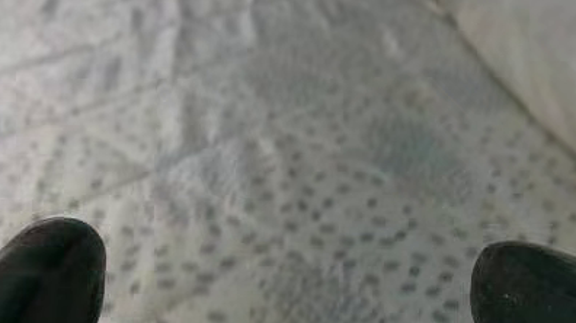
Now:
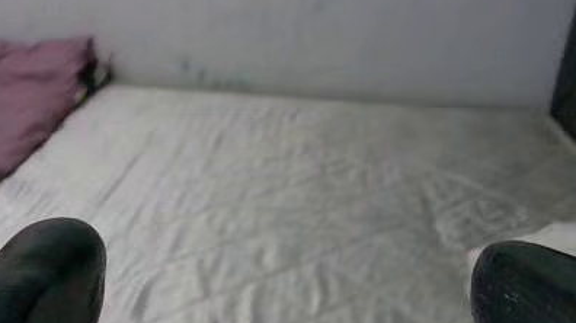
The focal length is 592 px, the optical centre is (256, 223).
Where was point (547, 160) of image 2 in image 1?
out of view
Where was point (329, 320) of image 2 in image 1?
[267, 10]
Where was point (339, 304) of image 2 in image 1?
[276, 0]
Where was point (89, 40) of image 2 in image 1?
out of view
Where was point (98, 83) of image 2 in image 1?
out of view
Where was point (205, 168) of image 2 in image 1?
out of view
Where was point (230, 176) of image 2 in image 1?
out of view
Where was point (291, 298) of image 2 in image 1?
out of view
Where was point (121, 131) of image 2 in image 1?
out of view
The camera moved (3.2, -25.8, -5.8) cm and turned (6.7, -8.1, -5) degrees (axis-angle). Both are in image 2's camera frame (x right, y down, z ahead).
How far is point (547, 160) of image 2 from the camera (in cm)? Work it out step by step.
Same point in image 1: out of view, so can't triangulate
Depth ≈ 108.4 cm
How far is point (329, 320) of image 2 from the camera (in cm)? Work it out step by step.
Same point in image 1: (267, 10)
Lens distortion: small
Without the rotation = (267, 10) rotated by (-6.7, 8.1, 5) degrees = (365, 88)
Parallax in y = 88 − 320 = -232 px
Pixels from centre = 88 − 223 = -135 px
Depth = (focal length × move down − pixels from centre × move ahead) / parallax = (592 × (-25.8) − (-135) × (-5.8)) / (-232) = (-15273.6 − 783) / (-232) = -16056.6 / (-232) = 69.2 cm
